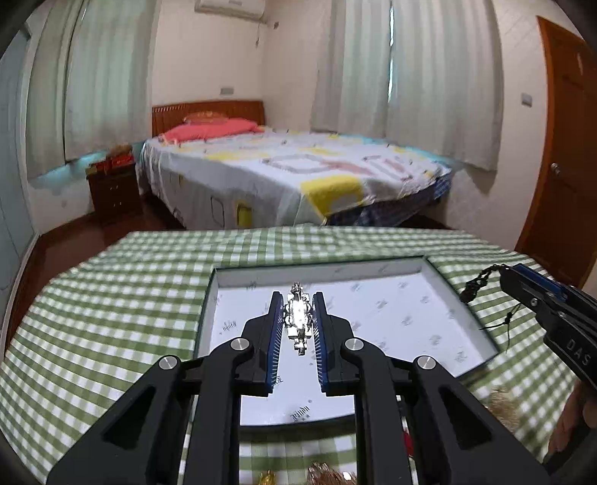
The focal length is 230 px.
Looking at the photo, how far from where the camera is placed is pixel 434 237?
526 millimetres

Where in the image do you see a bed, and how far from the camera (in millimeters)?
(298, 176), 593 millimeters

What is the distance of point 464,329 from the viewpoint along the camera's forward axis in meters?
0.242

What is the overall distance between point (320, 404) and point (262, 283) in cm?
18.4

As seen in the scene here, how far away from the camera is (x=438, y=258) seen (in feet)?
1.275

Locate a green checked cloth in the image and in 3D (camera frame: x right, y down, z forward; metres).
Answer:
[108,301], at (-0.291, 0.090, 0.262)

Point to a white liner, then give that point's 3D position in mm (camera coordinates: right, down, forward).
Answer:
[411, 308], at (156, 91, 288)

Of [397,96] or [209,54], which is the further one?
[209,54]

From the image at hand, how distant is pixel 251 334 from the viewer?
0.085m

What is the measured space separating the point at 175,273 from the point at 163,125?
218.5 centimetres

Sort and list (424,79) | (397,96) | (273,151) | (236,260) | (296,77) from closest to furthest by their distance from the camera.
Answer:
(236,260), (273,151), (424,79), (397,96), (296,77)

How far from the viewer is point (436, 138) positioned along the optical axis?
1.297m

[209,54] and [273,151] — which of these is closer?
[273,151]

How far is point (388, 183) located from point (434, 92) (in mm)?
1098

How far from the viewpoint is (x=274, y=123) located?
2.515 meters

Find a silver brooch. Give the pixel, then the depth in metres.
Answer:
(298,320), 0.114 metres

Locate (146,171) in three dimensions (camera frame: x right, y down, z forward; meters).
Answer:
(-1.307, -0.611, 1.642)

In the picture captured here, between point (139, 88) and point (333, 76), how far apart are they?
1767 mm

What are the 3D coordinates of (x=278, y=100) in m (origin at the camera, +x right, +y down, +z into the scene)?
(-0.231, -1.630, 2.339)

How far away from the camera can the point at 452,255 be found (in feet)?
1.341

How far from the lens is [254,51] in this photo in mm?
2114
